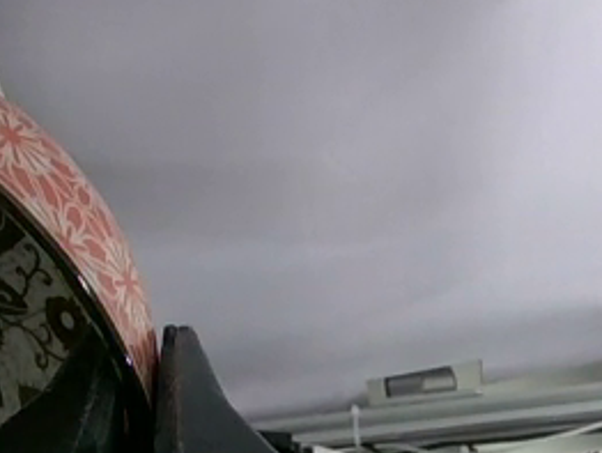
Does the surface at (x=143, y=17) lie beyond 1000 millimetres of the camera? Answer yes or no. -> No
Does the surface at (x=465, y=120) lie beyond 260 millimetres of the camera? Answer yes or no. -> Yes
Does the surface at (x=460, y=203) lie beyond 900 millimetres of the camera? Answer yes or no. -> No
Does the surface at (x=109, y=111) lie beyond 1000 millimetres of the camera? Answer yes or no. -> No
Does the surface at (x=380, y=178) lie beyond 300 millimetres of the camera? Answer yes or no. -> Yes
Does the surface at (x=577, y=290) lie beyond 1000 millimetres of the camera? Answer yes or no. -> No
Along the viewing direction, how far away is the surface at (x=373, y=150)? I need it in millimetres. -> 661 millimetres
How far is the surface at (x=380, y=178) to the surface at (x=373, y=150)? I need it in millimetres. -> 25 millimetres
